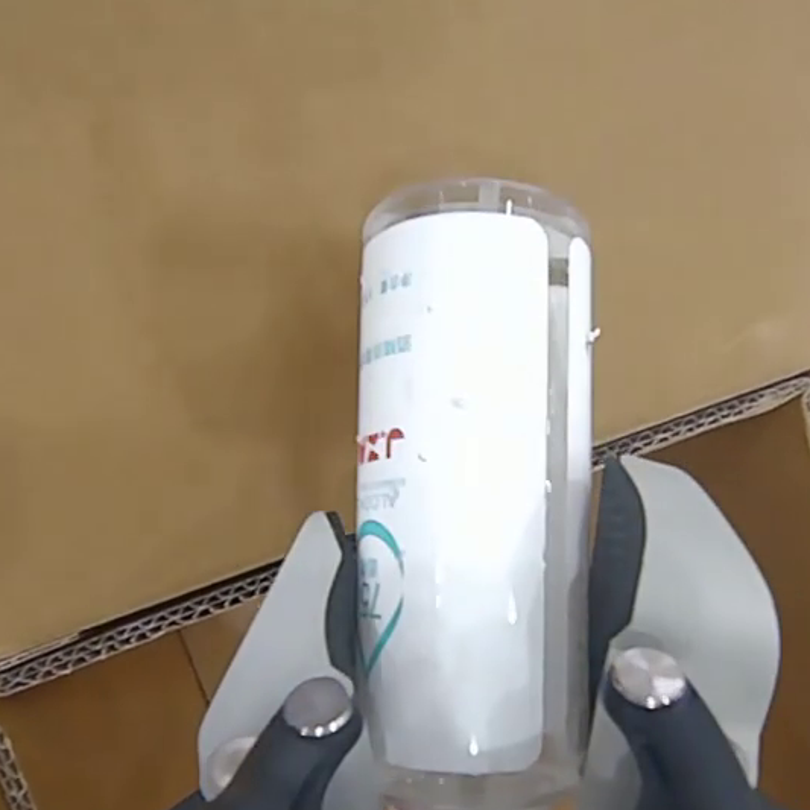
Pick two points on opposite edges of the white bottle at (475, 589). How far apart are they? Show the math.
Actual size ≈ 3.3 cm
Edge pixels: (357, 587), (586, 591)
Apparent size = √((586 − 357)² + (591 − 587)²) = 229 px
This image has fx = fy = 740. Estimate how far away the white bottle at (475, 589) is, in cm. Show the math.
Depth = focal length × actual size ÷ apparent size = 740 × 3.3 ÷ 229 = 10.7 cm
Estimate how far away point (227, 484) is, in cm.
16.8
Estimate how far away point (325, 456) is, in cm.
17.1
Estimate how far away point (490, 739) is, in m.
0.10
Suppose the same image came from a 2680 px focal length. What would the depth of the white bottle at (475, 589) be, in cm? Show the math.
Depth = focal length × actual size ÷ apparent size = 2680 × 3.3 ÷ 229 = 38.6 cm
